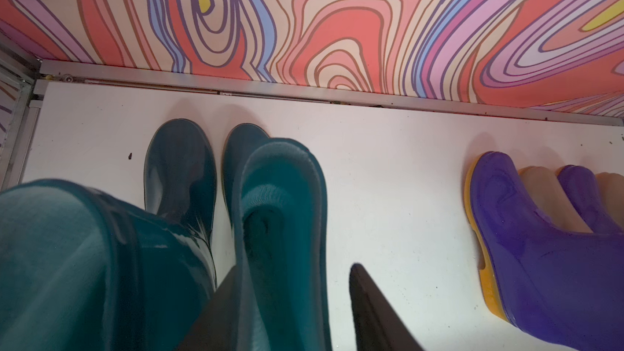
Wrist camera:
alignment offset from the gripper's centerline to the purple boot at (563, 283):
right by 0.324 meters; down by 0.193 meters
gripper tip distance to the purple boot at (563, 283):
0.399 meters
